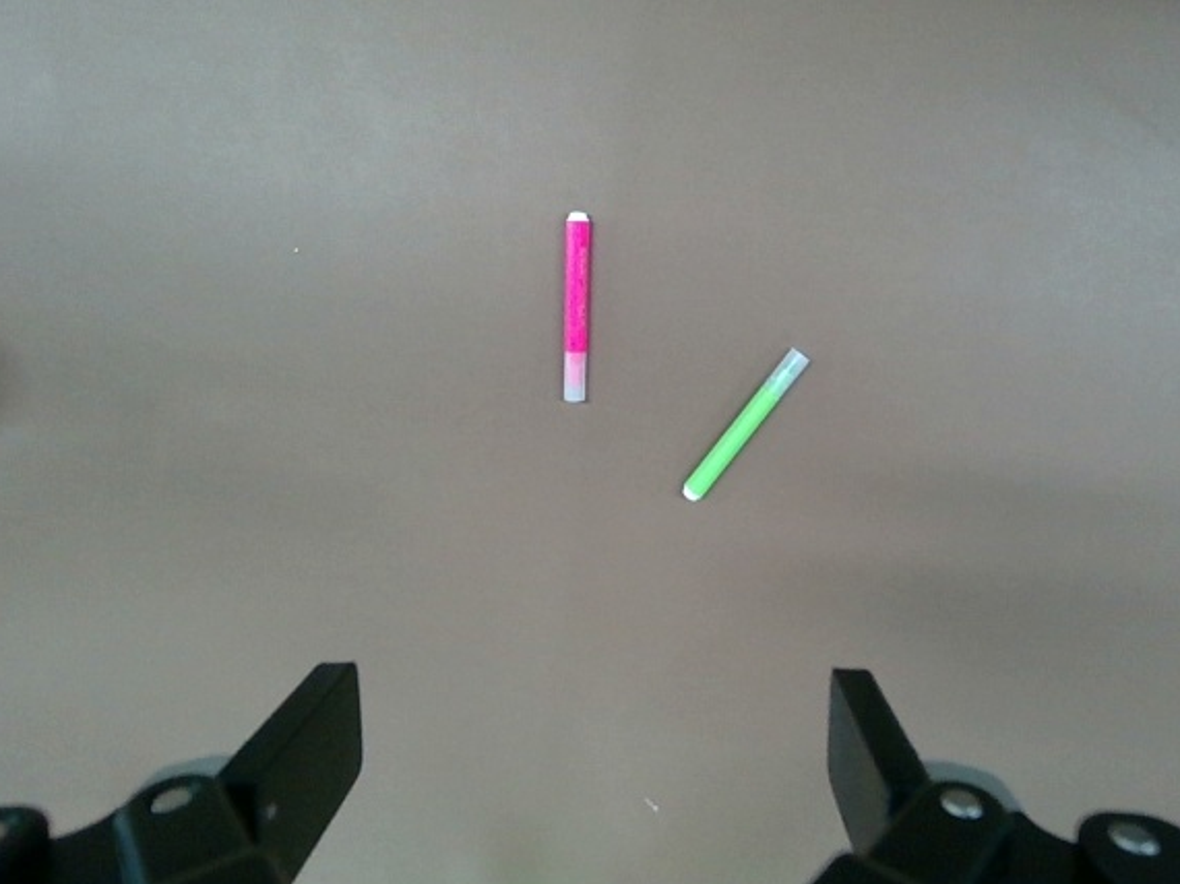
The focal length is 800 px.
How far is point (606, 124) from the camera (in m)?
0.548
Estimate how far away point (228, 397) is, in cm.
59.3
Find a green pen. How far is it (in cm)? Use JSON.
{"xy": [782, 379], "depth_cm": 56.7}
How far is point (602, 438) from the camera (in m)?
0.588
